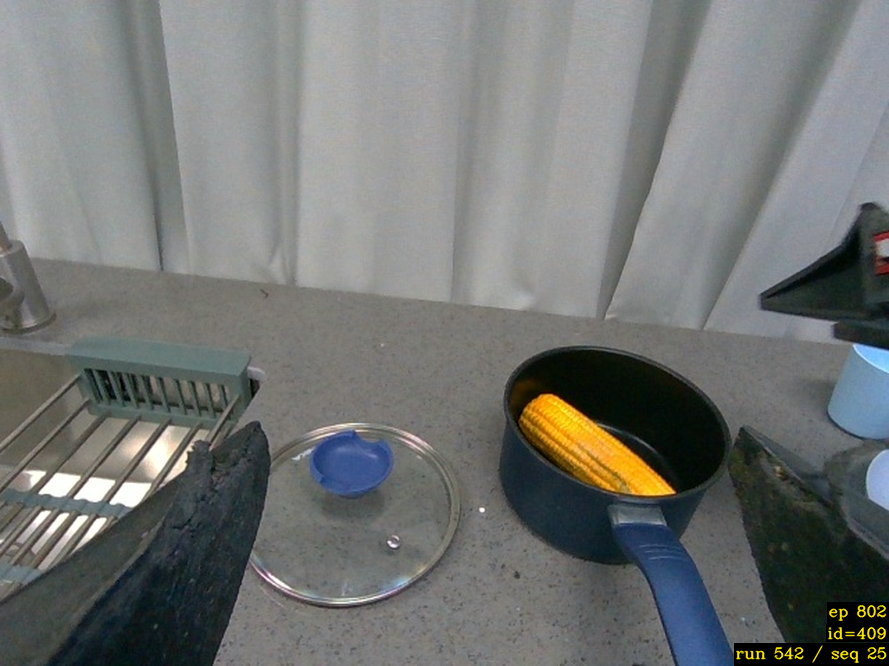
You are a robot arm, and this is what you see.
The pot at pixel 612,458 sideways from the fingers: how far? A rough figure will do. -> Roughly 0.12 meters to the right for the pot at pixel 612,458.
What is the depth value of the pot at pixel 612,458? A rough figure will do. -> 0.42 meters, roughly.
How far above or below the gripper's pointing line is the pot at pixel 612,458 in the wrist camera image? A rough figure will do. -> Target offset 0.22 meters down.
